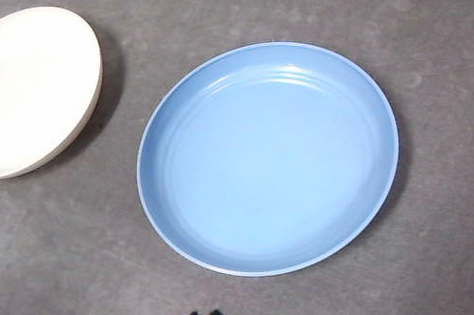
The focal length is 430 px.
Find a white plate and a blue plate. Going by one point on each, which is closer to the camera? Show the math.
White plate: pixel (14, 90), depth ≈ 45.4 cm
Blue plate: pixel (269, 157), depth ≈ 35.3 cm
Comparison: 35.3 < 45.4
Answer: blue plate
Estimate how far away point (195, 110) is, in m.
0.381
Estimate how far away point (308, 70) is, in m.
0.359
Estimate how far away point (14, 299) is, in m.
0.376
